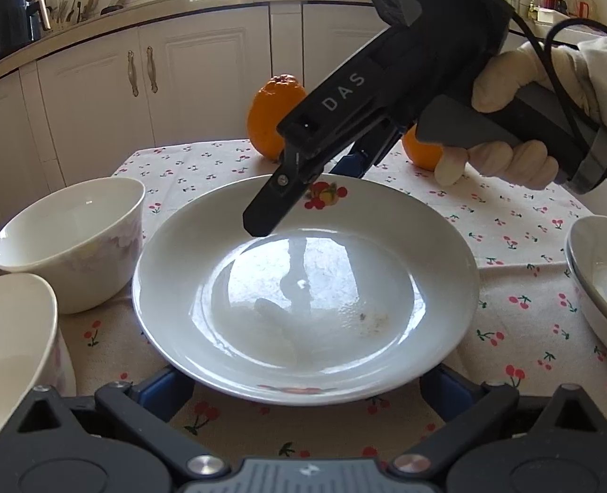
depth to point (68, 314) (cm): 18.4
point (118, 305) depth (cm): 19.4
camera-nearest of point (539, 455) and point (256, 247): point (539, 455)
depth order point (76, 78) vs point (558, 191) - farther: point (76, 78)
